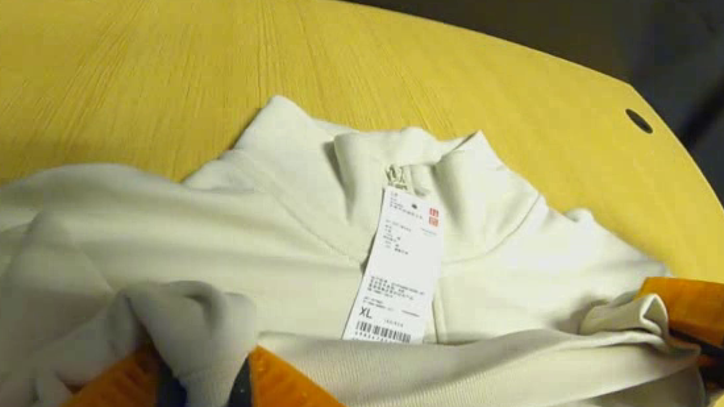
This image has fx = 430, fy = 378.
Question: What's the depth to the spot at (531, 231), in metres? Roughly is fine. Use a full sentence.
Answer: The camera is separated from the spot at (531, 231) by 0.25 metres.

Question: At which pixel can you see a wooden desk, and how far away, in metres?
Answer: (107, 83), 0.23 metres

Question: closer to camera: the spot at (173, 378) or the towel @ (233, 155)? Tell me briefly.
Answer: I can't spot any towel.

Question: Check whether the camera can see a paper tag.
Answer: Yes.

Question: Tell me: the spot at (15, 329) or the cream garment @ (291, 279), which is nearer the camera? Use a full sentence.
Answer: The nearer to the camera, of the spot at (15, 329) and the cream garment @ (291, 279), is the spot at (15, 329).

